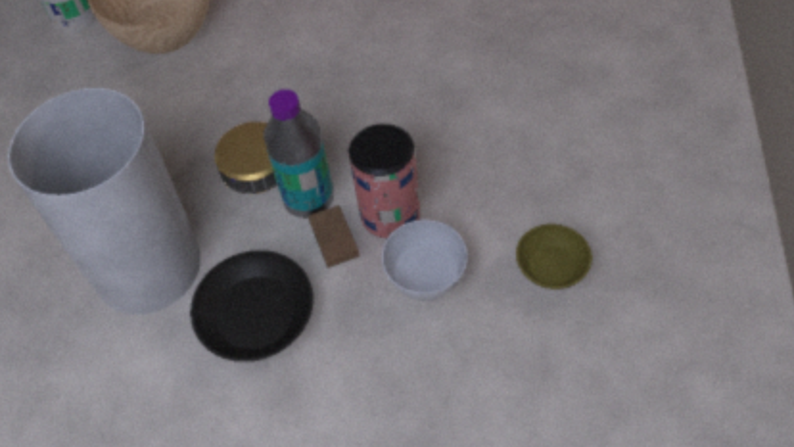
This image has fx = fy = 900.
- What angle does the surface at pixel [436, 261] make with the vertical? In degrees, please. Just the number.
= 90
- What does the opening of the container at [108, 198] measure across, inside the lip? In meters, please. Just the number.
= 0.121
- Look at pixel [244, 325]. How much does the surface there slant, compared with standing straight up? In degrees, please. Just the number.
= 90
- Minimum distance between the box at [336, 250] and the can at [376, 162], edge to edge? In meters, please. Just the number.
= 0.016
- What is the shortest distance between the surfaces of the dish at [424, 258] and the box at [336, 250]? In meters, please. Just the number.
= 0.033
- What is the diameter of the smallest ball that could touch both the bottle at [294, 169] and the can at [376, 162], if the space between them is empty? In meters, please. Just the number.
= 0.035
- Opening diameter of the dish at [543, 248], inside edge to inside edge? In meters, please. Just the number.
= 0.070
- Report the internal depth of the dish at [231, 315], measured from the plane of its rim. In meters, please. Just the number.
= 0.018
